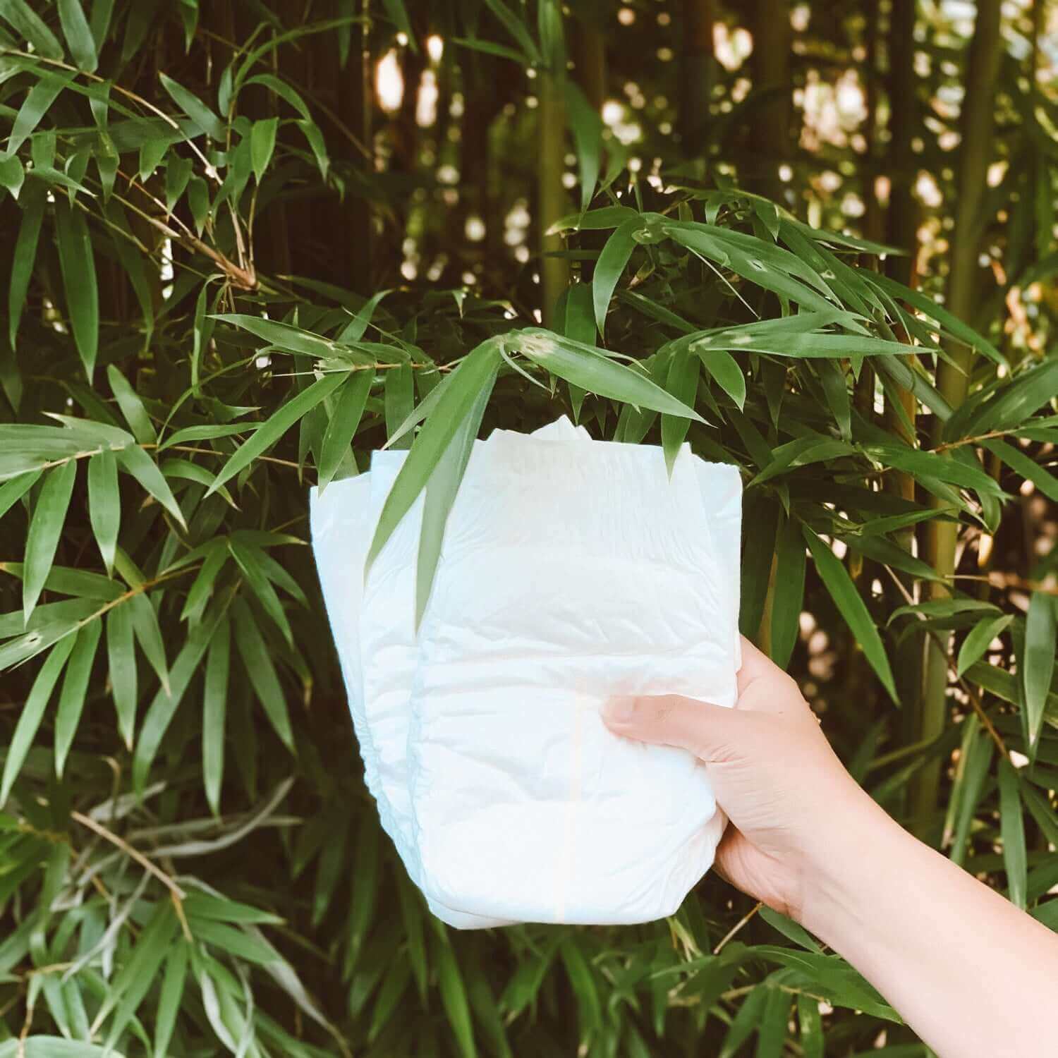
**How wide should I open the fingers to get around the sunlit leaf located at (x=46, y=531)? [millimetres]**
~14 mm

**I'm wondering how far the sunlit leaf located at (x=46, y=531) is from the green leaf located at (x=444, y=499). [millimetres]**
~220 mm

